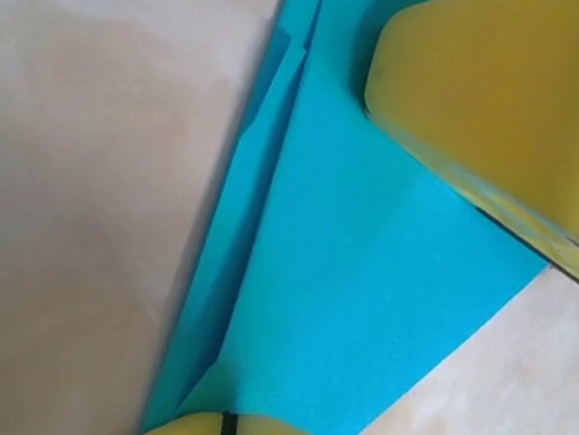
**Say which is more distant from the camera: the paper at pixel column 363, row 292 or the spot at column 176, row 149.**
the paper at pixel column 363, row 292

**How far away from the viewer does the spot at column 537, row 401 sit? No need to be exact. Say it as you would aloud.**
fifteen centimetres

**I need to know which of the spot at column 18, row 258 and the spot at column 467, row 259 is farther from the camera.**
the spot at column 467, row 259

